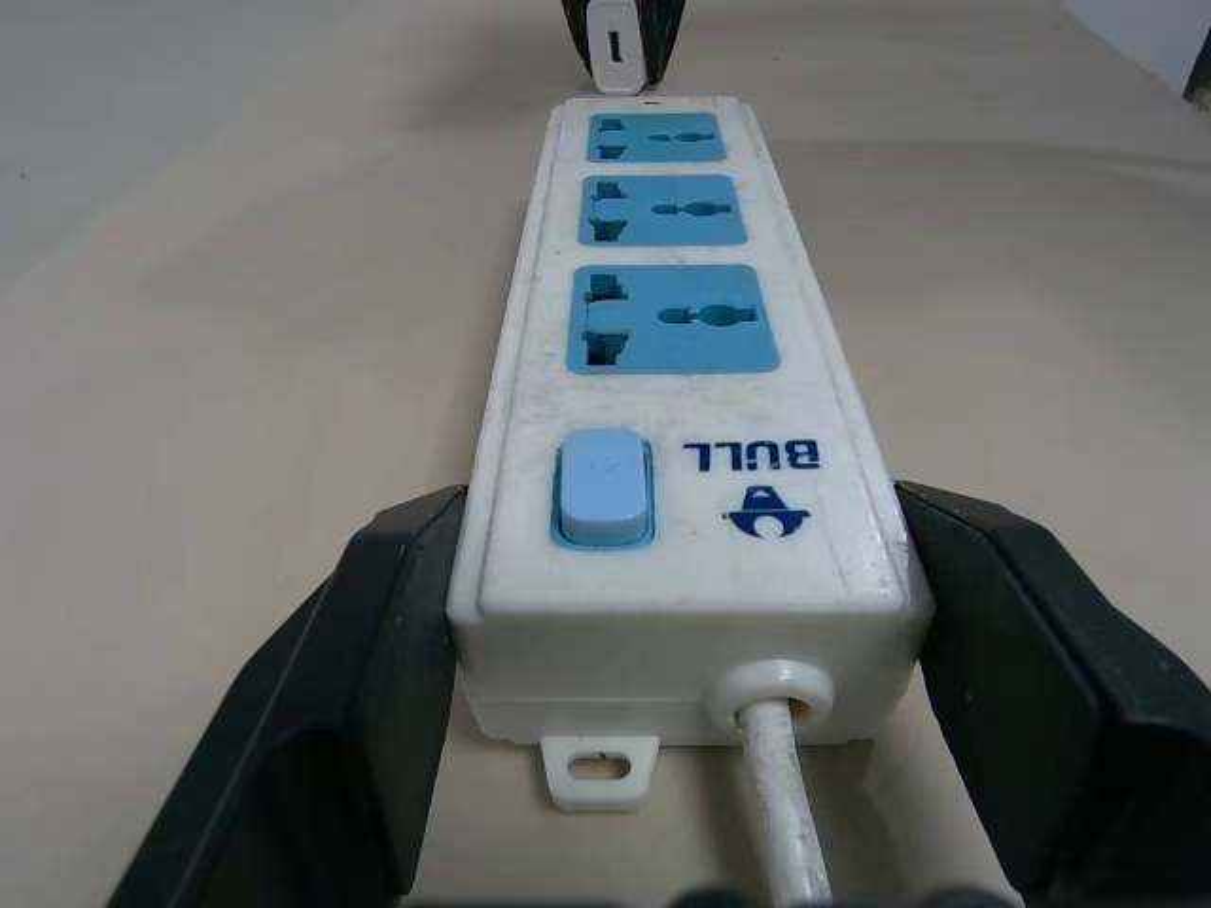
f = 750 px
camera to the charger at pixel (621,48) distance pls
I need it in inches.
~8.2 in.
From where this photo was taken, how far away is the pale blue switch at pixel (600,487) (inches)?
~3.4 in.
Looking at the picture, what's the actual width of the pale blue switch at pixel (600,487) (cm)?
~1.2 cm.
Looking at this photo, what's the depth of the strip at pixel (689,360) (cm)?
~11.1 cm.
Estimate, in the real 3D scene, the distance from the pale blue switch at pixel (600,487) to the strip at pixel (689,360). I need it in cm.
~3.2 cm.
